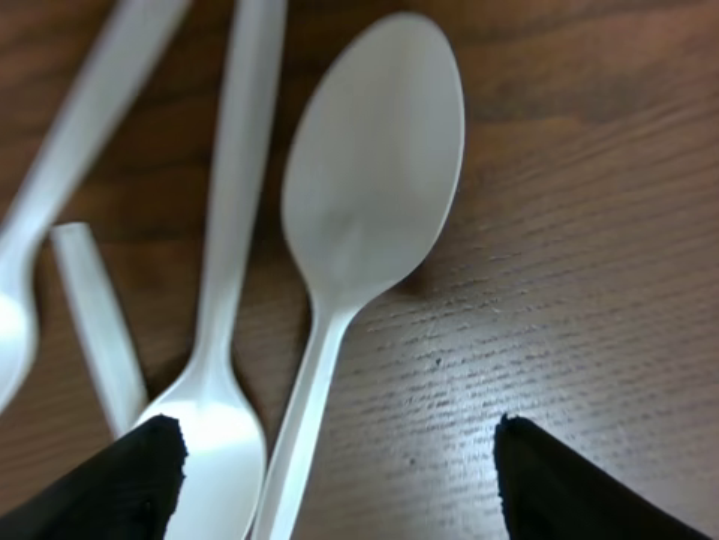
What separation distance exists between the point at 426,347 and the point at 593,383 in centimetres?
4.6

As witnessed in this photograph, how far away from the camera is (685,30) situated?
4.44 inches

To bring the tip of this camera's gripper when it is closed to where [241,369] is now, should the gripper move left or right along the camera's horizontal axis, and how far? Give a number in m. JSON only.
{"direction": "left", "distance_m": 0.025}

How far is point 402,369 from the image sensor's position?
0.132 metres

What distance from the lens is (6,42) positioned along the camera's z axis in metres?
0.110

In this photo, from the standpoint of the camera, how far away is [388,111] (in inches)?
4.54

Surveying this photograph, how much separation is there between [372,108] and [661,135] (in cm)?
6.9

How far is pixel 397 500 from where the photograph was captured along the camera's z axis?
14.1cm

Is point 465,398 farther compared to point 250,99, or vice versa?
point 465,398

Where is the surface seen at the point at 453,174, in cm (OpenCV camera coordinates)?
(2.2, -2.3, 11.9)

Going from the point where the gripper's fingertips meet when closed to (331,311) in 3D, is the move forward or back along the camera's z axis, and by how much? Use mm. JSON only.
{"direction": "forward", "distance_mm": 31}

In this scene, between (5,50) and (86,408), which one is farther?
(86,408)

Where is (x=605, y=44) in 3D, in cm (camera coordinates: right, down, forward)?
(5.6, -5.1, 11.3)

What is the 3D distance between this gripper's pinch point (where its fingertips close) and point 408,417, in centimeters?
4.5

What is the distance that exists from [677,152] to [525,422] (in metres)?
0.078

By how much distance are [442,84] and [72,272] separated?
0.340 ft

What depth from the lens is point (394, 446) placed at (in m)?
0.137

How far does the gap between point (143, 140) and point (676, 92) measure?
0.415ft

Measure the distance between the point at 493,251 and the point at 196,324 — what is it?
79 mm

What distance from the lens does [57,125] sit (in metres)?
0.115

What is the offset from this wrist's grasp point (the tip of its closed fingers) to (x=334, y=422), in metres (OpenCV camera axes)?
(0.000, 0.008, 0.040)

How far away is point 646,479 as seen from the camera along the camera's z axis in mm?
140

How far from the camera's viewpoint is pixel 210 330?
0.124 m

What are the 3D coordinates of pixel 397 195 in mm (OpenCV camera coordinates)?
(9, -18, 120)
